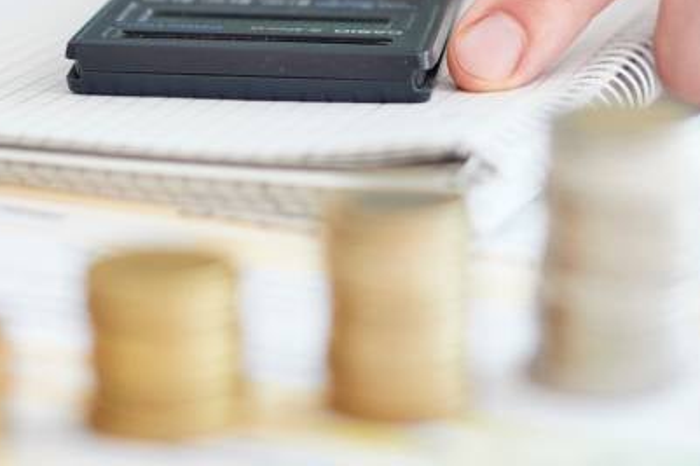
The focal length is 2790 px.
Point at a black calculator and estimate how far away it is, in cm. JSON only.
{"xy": [280, 18], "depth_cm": 54.6}
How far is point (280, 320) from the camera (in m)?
0.446
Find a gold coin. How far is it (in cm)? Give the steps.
Position in the image: (166, 418)
Endpoints: (88, 421), (241, 414)
Span in the image = sqrt((241 - 88)^2 + (421 - 414)^2) = 153 px
Real span: about 2.3 cm
Depth = focal length * real span / span in the image = 2790 * 2.3 / 153 = 41.9 cm
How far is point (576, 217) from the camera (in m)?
0.417
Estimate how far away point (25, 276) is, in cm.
46.3
